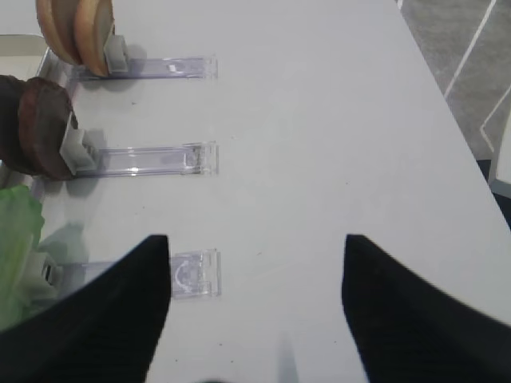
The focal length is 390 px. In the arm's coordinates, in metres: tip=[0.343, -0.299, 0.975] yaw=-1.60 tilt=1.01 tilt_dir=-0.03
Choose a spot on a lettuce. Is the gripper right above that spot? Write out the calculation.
Lettuce: at (16, 246)
Going straight down, the gripper lands at: (253, 374)
Gap right in the image ≈ -0.148 m
Gap up in the image ≈ 0.060 m
Image right, in the arm's axes = (cos(yaw), sin(yaw)) = (cos(-1.60), sin(-1.60)) = (-0.029, -1.000)
Image up, in the arm's axes = (-sin(yaw), cos(yaw)) = (1.000, -0.029)
Move = gap right × image right + gap up × image up = -0.148 × (-0.029, -1.000) + 0.060 × (1.000, -0.029) = (0.064, 0.146) m
Goal = tip + move = (0.343, -0.299) + (0.064, 0.146) = (0.407, -0.153) m
Length of the move = √(0.064² + 0.146²) = 0.159 m
Lined up (within 0.02 m)? 0.159 ≥ 0.02, so no
